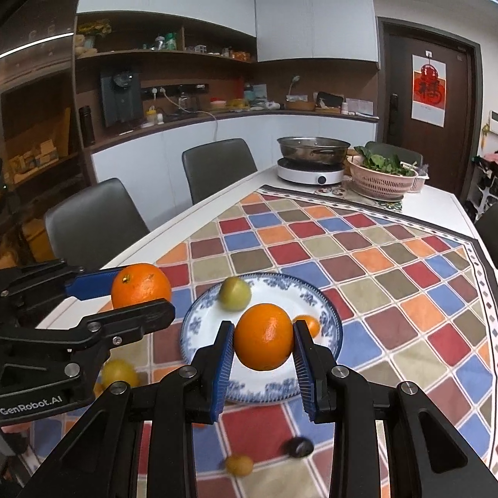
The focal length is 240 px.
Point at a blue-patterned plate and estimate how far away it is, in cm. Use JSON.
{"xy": [294, 294], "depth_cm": 35.7}
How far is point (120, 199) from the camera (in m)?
0.759
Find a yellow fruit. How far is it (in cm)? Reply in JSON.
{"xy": [239, 466], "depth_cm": 15.8}
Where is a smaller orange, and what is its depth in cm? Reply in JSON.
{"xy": [141, 282], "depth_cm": 12.4}
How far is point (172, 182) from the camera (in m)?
1.122
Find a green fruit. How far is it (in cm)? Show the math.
Location: (235, 293)
Edge pixels: (234, 276), (234, 311)
Apparent size = 311 - 276 = 35 px
Real size: about 4.8 cm
Depth = focal length * real size / apparent size = 240 * 4.8 / 35 = 32.9 cm
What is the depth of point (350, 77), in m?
1.441
